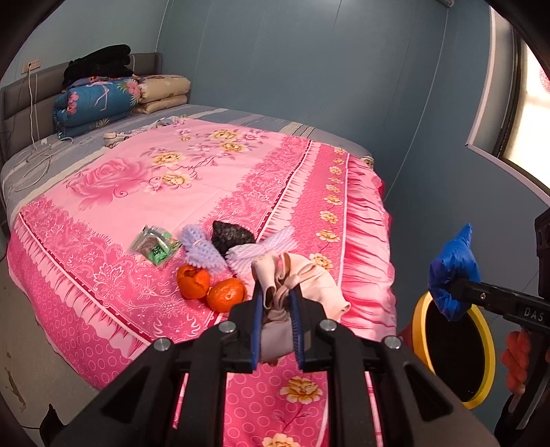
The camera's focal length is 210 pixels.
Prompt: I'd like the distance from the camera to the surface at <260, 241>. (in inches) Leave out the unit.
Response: 17

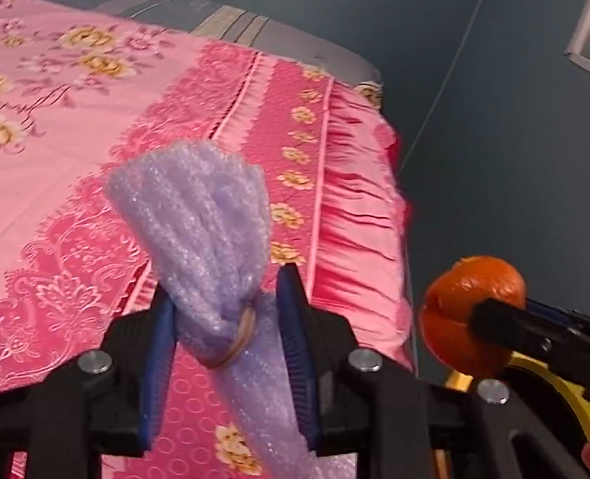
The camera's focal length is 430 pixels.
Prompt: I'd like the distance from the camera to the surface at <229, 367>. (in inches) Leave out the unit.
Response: 4

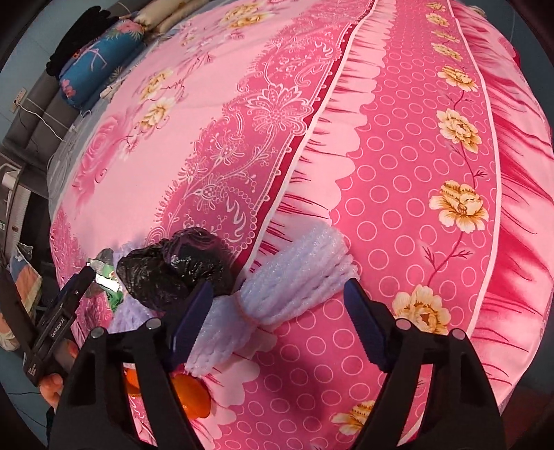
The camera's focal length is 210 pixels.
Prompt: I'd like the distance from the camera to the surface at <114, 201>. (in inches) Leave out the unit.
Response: 10

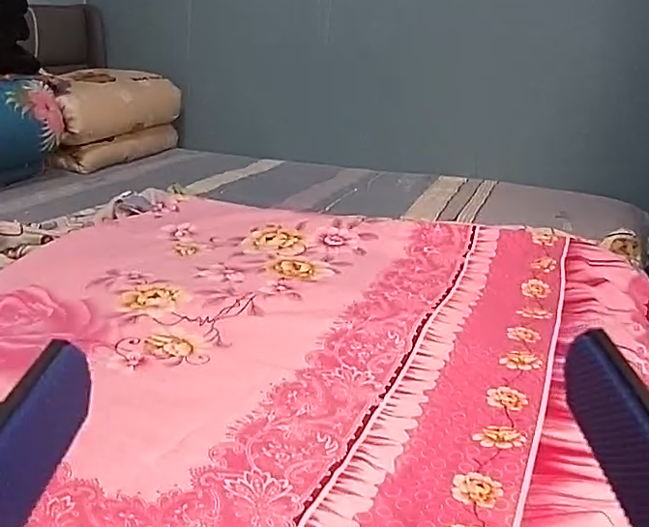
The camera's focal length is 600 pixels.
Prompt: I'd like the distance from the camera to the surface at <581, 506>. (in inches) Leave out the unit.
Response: 19

